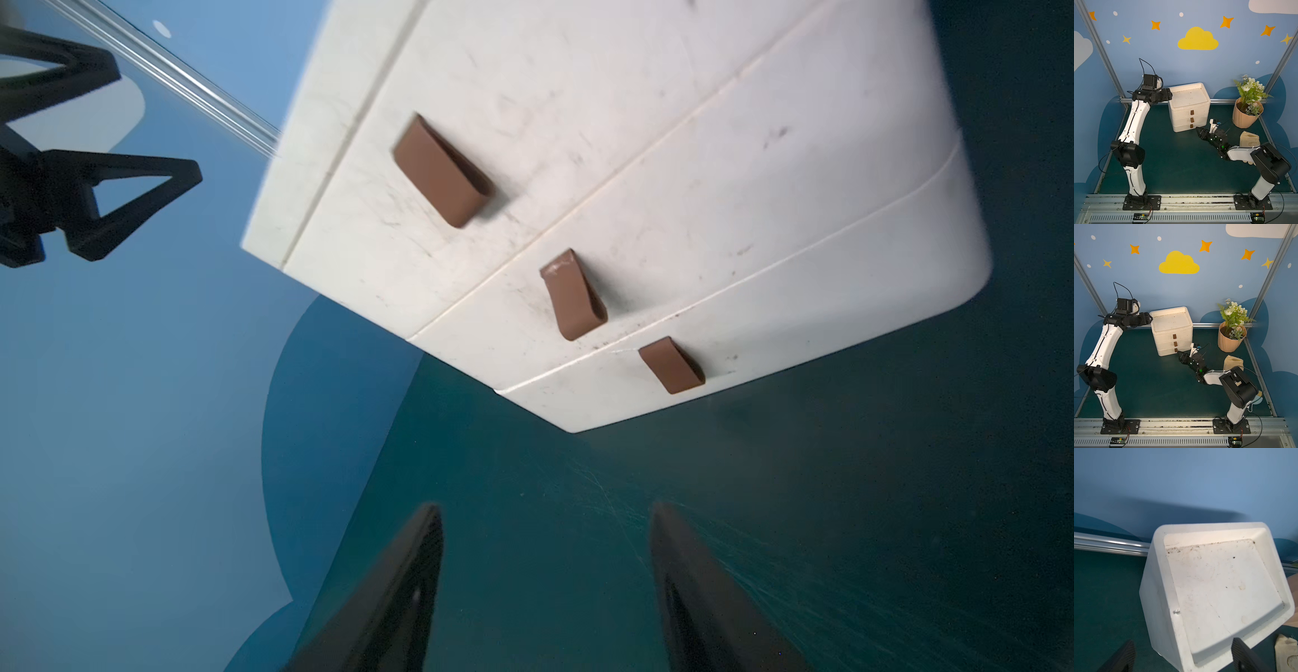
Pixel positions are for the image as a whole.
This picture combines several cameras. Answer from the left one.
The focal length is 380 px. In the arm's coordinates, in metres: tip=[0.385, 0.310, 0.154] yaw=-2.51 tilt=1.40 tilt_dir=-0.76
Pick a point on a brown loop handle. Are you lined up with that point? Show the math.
Brown loop handle: at (444, 172)
Where the gripper would land if it went straight down: (793, 643)
Offset right in the picture ≈ 0.013 m, after correcting for the viewing angle (in raw pixels, the point is left of the landing spot)
Offset up in the picture ≈ 0.090 m
Picture right, in the arm's axes = (cos(yaw), sin(yaw)) = (cos(-2.51), sin(-2.51)) = (-0.807, -0.590)
Picture up, in the arm's axes = (-sin(yaw), cos(yaw)) = (0.590, -0.807)
Move = offset right * picture right + offset up * picture up = 0.013 * (-0.807, -0.590) + 0.090 * (0.590, -0.807) = (0.043, -0.080) m
New position = tip + move = (0.385, 0.310) + (0.043, -0.080) = (0.428, 0.230) m
Distance to move = sqrt(0.043^2 + (-0.080)^2) = 0.091 m
Lined up (within 0.02 m)? 0.091 >= 0.02, so no
